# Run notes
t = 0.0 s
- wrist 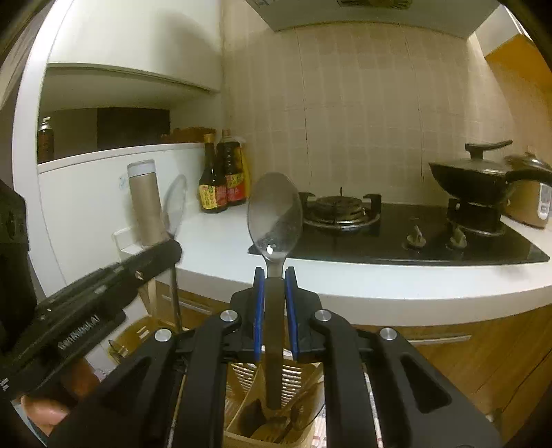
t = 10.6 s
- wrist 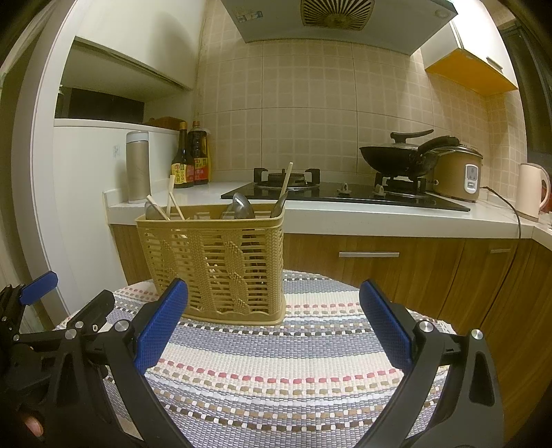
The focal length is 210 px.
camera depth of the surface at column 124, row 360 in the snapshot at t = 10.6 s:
4.4cm
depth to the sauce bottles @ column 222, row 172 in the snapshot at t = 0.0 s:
70.8cm
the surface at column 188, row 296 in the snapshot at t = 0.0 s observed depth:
37.6cm
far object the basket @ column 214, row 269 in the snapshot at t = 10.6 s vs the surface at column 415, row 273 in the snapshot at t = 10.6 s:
the surface at column 415, row 273 in the snapshot at t = 10.6 s
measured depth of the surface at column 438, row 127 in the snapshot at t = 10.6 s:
77.2cm
